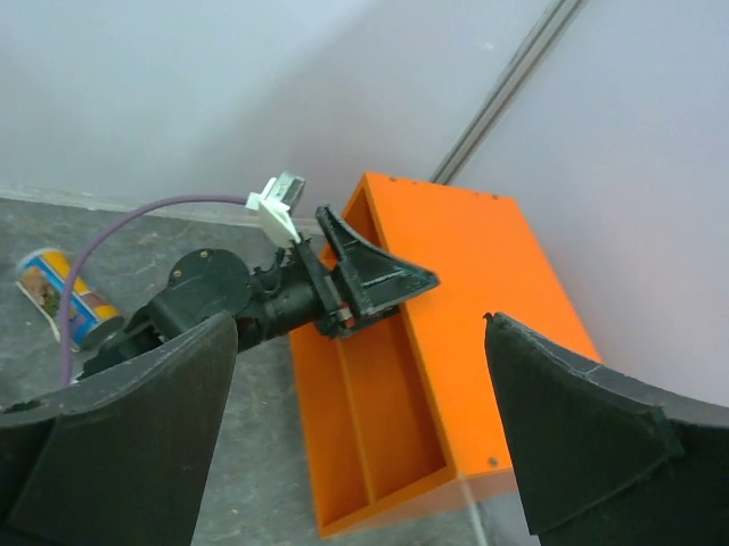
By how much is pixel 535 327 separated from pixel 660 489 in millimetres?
454

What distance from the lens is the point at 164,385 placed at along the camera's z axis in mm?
97

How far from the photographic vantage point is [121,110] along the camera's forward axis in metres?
0.631

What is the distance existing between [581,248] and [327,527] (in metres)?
0.505

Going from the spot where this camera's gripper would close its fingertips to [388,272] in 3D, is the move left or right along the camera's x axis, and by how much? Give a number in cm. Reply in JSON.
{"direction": "right", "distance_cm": 2.3}

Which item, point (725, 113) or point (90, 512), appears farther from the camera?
point (725, 113)

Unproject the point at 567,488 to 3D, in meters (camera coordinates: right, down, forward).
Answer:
(0.042, 0.044, 0.091)

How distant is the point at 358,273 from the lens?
377 millimetres

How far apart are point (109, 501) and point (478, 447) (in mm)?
343

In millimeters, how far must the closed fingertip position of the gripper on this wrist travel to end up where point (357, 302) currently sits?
215

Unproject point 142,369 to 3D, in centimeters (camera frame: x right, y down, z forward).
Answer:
(-4.8, 2.1, 9.6)

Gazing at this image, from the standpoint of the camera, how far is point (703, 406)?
0.248ft

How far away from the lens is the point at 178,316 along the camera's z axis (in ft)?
0.974

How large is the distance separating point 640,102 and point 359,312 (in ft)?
1.539

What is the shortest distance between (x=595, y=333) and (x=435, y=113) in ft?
1.425

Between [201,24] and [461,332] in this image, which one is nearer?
[461,332]

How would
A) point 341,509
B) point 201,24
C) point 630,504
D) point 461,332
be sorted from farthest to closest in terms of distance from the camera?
1. point 341,509
2. point 201,24
3. point 461,332
4. point 630,504

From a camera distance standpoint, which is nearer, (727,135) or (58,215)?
(727,135)

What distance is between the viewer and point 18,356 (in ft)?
1.899

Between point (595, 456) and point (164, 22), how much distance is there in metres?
0.652

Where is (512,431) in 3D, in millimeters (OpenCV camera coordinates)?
(42, 44, 125)

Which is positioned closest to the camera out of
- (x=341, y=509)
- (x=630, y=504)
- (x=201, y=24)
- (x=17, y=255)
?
(x=630, y=504)

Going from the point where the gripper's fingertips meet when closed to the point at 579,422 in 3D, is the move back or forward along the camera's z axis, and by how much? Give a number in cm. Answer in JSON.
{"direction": "back", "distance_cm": 6.3}

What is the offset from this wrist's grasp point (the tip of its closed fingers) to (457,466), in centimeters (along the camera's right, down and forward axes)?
(7.6, 13.7, 20.3)

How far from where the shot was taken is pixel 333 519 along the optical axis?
0.603m

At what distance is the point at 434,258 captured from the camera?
48.9 cm

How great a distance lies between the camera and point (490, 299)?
488 millimetres
